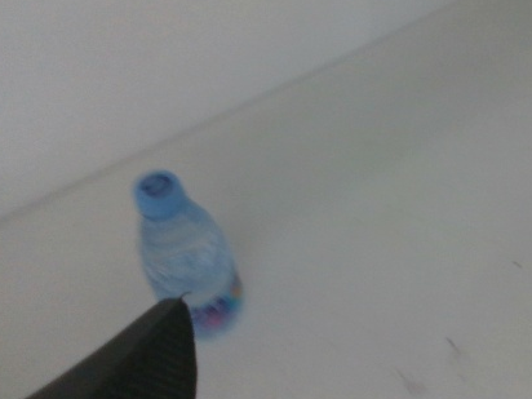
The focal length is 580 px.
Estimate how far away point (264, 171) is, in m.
0.621
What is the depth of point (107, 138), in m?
0.611
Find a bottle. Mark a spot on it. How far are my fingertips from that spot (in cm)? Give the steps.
Where the fingertips would meet: at (373, 337), depth ~ 11.9 cm
Bottle: at (186, 257), depth ~ 42.2 cm
Forward = object depth - fingertip depth = 42.2 - 11.9 = 30.3 cm
Right of the fingertips ~ -12.4 cm
Down from the fingertips ~ 2.1 cm
Distance = sqrt(forward**2 + right**2 + down**2) = sqrt(30.3**2 + (-12.4)**2 + 2.1**2) = 32.8 cm
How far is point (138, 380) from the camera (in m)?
0.091
